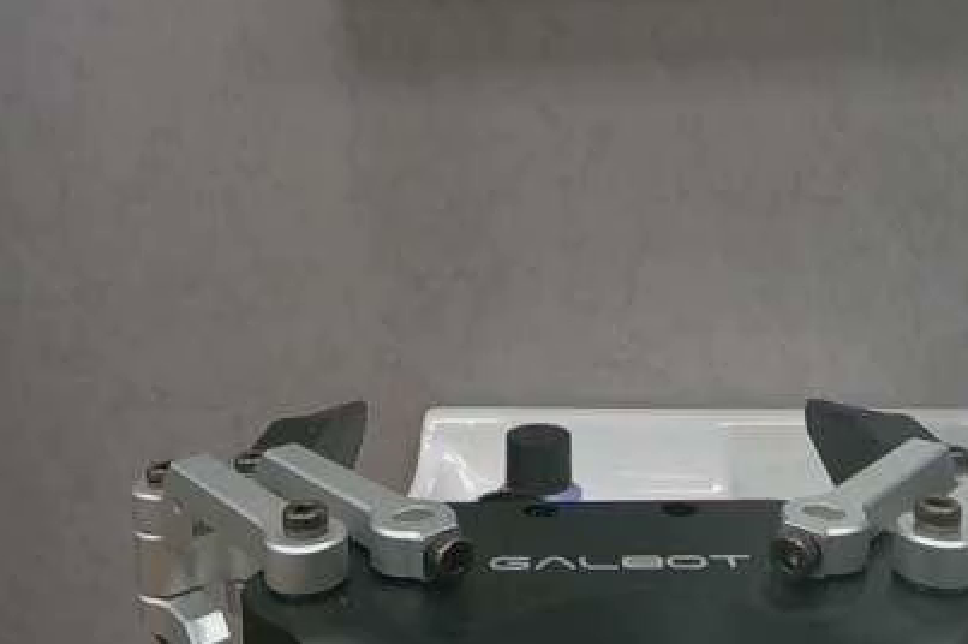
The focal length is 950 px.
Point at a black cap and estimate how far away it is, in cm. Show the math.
Pixel: (539, 452)
Edges: (508, 460), (570, 460)
Size in the image = 570 − 508 = 62 px
True size ≈ 3.2 cm
Depth = focal length × true size / size in the image = 950 × 3.2 / 62 = 49.0 cm
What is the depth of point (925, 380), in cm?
67.0
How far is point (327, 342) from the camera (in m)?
0.693
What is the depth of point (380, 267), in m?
0.684
